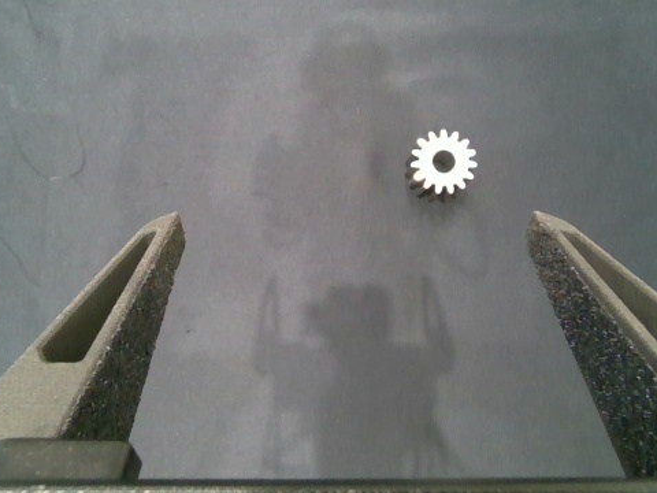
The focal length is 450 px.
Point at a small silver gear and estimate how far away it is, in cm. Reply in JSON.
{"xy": [437, 182], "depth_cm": 28.0}
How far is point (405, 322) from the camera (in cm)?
30.0
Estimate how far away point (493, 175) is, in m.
0.30
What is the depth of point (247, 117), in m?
0.31
